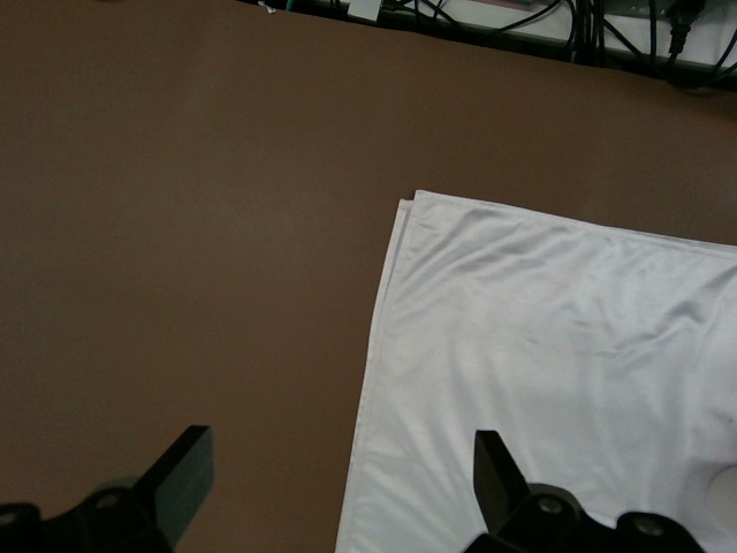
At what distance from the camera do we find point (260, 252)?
1.909ft

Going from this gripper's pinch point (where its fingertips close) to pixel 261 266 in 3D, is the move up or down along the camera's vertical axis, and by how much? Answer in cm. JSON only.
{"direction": "up", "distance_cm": 8.1}

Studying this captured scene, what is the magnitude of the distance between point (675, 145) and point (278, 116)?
19.30 inches

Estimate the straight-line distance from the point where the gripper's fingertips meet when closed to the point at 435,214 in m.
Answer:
0.425

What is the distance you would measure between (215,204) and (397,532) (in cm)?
48.7

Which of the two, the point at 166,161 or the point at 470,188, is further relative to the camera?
the point at 166,161

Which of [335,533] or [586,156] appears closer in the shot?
[586,156]

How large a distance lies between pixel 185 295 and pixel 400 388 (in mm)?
308

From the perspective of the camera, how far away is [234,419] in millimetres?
589

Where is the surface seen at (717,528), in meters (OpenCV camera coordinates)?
(0.415, 0.296, 0.533)

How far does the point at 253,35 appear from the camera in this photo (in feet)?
1.894

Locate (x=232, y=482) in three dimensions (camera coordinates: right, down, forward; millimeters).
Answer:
(-186, 267, 591)

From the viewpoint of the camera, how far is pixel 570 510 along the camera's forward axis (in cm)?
10.3

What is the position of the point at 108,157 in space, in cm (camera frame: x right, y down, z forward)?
(-35.6, -16.8, 59.9)

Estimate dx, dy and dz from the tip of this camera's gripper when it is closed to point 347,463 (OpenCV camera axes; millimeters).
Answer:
(-22, 173, 411)

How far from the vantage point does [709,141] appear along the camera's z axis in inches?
20.75

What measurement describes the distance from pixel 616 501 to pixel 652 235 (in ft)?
1.076

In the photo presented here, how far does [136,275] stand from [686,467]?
73.8 centimetres

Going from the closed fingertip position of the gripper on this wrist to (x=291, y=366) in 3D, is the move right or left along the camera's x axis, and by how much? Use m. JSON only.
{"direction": "left", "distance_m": 0.094}

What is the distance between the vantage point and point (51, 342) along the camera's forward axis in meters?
0.611

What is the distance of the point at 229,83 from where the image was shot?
581 millimetres

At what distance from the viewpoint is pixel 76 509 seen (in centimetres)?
10.2

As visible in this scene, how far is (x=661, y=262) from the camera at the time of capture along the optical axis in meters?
0.533

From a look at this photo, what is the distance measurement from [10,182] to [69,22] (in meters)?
0.233
